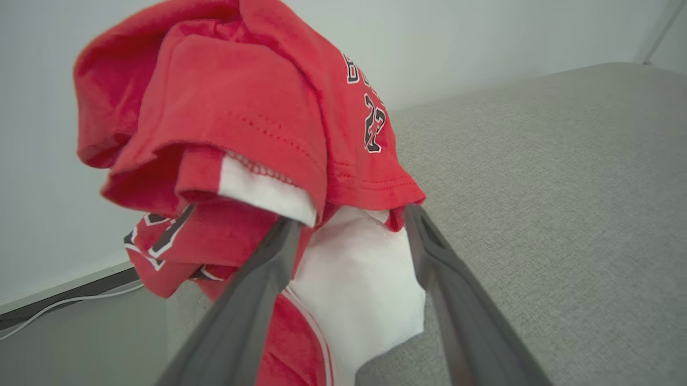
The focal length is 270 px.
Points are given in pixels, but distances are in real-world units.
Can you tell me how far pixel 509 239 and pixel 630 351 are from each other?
0.087m

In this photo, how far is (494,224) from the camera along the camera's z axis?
0.666 feet

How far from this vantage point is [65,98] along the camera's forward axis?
321 mm

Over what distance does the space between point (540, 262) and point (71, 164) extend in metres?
0.582

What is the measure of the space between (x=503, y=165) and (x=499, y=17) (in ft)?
1.193

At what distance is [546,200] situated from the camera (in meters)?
0.216

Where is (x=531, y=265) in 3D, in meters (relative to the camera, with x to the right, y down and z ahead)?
(0.128, 0.051, 0.178)

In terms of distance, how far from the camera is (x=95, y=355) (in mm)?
368

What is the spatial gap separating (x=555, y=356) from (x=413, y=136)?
21.8 cm

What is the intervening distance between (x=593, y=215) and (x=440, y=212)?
12.0cm

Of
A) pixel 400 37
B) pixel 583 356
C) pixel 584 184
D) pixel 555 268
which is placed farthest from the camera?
pixel 400 37

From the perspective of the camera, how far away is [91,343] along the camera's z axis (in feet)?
1.240

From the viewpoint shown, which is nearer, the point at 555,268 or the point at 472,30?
the point at 555,268

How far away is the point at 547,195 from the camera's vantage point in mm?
220

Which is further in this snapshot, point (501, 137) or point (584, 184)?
point (501, 137)

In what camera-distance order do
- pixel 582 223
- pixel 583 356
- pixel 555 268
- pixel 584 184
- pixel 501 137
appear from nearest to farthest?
pixel 583 356, pixel 555 268, pixel 582 223, pixel 584 184, pixel 501 137

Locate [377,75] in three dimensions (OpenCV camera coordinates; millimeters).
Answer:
(58, -196, 447)

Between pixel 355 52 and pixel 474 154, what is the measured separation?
25.8cm

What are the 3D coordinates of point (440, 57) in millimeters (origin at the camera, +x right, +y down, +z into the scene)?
(173, -238, 465)

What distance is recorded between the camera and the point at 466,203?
21.7 centimetres

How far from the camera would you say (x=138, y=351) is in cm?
37.6

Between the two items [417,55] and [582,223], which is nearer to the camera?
[582,223]

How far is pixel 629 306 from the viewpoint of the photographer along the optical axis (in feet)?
0.508
